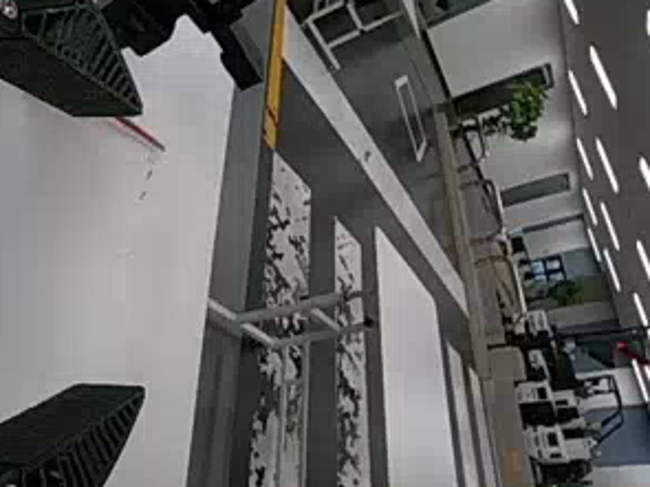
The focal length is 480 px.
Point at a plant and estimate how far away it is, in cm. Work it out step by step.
Position in the image: (510, 122)
Edge pixels: (506, 134), (522, 84)
Apparent span = √((522 − 506)² + (134 − 84)²) = 52 px
Physical span ≈ 86.7 cm
Distance = focal length × physical span / apparent span = 480 × 86.7 / 52 = 800.3 cm
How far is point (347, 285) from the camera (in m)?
3.02
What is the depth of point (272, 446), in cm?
193.8
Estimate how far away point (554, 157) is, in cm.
927.4
